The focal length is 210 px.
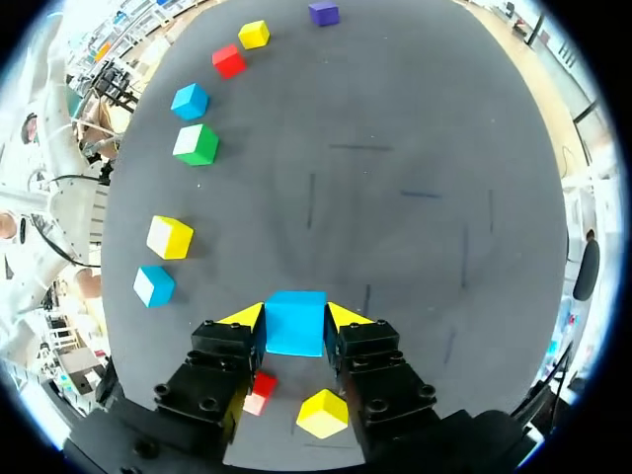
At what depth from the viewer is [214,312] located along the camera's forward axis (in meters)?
0.17

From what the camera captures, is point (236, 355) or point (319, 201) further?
point (319, 201)

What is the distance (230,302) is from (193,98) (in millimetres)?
211

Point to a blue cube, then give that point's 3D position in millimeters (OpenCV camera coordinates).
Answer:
(295, 324), at (-3, 45, 93)

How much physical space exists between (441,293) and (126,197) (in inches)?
14.62

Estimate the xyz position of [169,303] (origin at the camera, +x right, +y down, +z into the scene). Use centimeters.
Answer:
(-14.0, 7.9, 17.9)

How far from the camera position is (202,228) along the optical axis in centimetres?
17.7

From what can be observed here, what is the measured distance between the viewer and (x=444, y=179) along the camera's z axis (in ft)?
0.46

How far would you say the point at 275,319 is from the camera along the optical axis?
0.310 ft

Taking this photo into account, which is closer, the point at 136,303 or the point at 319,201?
the point at 319,201

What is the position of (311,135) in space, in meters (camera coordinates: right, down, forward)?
(0.008, -0.079, 0.165)

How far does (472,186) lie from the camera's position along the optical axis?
133mm

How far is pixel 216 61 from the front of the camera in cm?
16.5

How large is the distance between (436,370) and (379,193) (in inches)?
6.55

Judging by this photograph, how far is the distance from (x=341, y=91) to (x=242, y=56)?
6.01 inches

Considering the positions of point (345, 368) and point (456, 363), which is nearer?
point (345, 368)

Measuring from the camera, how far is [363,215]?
150 millimetres

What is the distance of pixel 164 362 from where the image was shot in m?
0.18
